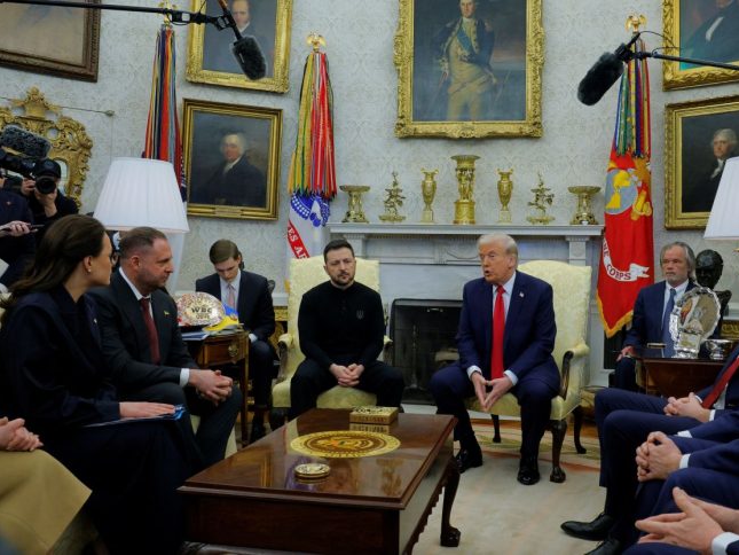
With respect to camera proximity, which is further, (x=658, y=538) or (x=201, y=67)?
(x=201, y=67)

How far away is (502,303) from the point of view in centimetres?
477

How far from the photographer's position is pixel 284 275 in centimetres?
752

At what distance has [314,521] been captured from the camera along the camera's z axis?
2.20 m

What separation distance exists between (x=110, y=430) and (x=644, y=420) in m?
2.20

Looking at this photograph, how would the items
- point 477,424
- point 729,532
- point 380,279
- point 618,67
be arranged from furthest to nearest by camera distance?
point 380,279 > point 477,424 > point 618,67 > point 729,532

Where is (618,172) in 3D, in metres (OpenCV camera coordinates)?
(2.31, -0.98, 6.43)

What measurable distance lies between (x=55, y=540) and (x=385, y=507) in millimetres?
1068

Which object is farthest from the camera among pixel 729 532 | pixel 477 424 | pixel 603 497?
pixel 477 424

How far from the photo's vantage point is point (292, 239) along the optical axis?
23.7ft

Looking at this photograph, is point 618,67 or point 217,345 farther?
point 217,345

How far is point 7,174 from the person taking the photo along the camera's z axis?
4.33 m

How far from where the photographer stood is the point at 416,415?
11.7 feet

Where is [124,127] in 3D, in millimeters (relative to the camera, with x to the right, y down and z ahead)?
(-2421, -1482, 7181)

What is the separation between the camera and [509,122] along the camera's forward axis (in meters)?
7.23

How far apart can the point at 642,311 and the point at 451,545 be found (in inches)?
99.6

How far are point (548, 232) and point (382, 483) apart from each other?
4799 millimetres

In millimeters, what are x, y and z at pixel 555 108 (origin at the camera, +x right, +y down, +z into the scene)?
(1919, -1748, 7185)

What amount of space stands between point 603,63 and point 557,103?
4.52 m

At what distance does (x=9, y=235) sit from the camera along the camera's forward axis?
3922mm

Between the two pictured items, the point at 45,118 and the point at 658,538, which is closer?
the point at 658,538

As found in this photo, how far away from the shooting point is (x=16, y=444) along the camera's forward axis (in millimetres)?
2376

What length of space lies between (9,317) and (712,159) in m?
5.91
